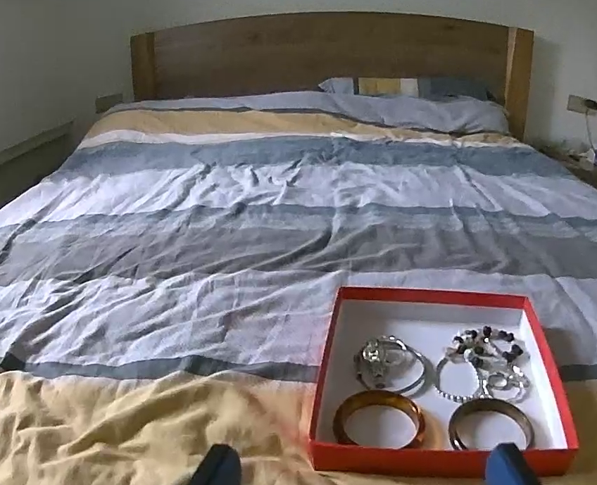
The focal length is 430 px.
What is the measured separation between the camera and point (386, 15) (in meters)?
1.711

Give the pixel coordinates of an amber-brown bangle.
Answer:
(379,419)

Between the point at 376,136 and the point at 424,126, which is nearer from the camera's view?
the point at 376,136

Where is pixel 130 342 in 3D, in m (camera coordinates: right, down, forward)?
(-0.187, 0.101, 0.442)

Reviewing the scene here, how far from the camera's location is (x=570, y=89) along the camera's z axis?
5.672ft

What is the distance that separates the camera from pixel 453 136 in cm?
147.6

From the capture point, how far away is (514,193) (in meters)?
0.856

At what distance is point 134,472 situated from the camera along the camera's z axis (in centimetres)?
27.9

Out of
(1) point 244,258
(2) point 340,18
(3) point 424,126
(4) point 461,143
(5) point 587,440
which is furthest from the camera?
(2) point 340,18

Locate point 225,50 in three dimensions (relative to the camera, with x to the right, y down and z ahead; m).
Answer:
(-0.354, -0.894, 1.845)

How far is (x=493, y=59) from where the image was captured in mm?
1700

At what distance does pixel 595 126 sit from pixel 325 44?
4.500ft

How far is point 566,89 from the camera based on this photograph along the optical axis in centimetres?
173.4

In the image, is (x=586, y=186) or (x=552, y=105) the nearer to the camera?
(x=586, y=186)

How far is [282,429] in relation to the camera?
0.321 meters

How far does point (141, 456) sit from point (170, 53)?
1.984 metres

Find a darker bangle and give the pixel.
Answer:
(488, 424)

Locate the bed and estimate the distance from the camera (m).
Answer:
[244, 255], 0.611 m

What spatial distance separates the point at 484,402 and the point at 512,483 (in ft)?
0.916

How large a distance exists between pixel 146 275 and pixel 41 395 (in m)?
0.240
